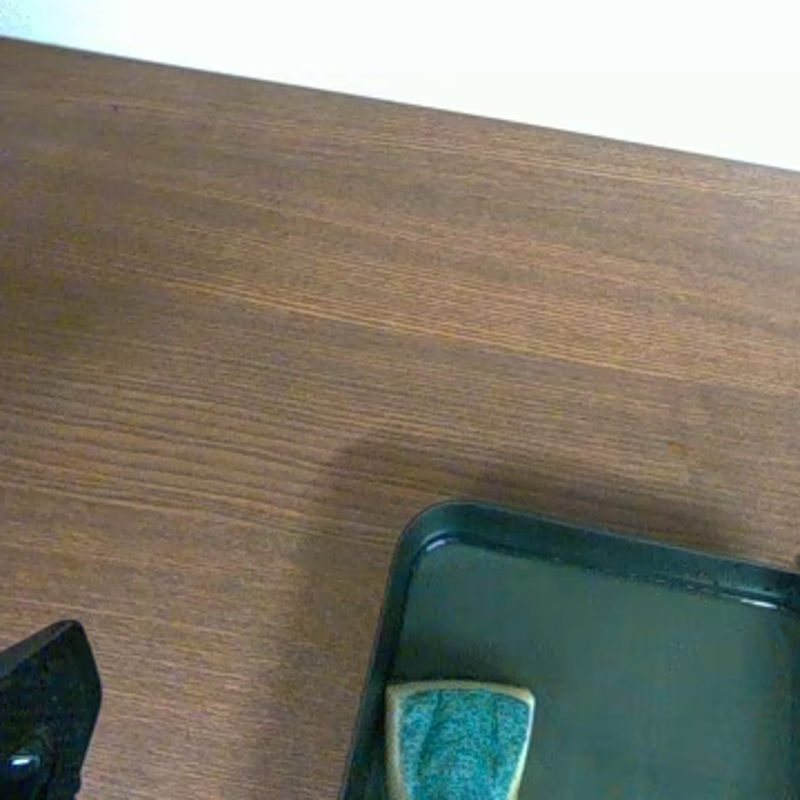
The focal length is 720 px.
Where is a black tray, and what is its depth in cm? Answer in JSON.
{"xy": [650, 634], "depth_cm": 30.1}
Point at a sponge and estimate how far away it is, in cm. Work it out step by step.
Location: (458, 721)
Endpoints: (387, 740), (527, 740)
Apparent size = 527 − 387 = 140 px
Actual size ≈ 5.0 cm
Depth = focal length × actual size ÷ apparent size = 720 × 5.0 ÷ 140 = 25.7 cm
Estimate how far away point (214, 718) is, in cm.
28.1
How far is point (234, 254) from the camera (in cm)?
36.6
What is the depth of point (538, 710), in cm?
28.6
